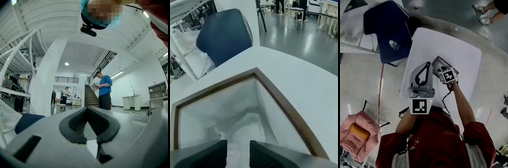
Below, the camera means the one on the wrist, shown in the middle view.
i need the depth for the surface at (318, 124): 14.1 centimetres
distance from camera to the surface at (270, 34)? 175.9 centimetres
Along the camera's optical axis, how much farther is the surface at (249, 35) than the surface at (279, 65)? 28.1 centimetres
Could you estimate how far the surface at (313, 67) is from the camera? 24.5 centimetres
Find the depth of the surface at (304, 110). 16.2 centimetres
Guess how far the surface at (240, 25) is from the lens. 51.1 centimetres
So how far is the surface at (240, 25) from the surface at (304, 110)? 56.7 centimetres
